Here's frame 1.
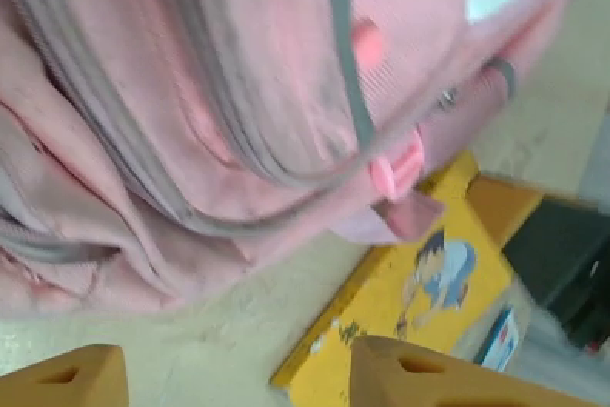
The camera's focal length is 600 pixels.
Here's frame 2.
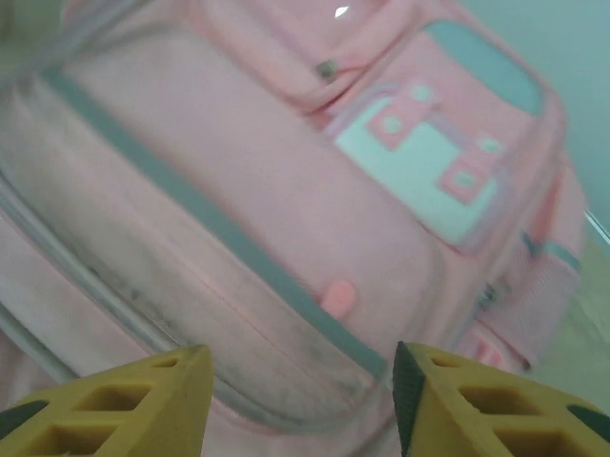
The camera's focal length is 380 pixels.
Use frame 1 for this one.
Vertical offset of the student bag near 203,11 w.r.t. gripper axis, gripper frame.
You need 3.6 cm up.
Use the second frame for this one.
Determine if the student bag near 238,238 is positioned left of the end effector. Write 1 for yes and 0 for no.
1
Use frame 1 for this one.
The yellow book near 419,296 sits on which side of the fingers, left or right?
From what I can see, right.
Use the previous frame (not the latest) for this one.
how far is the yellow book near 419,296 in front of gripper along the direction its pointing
The yellow book near 419,296: 26.0 cm.
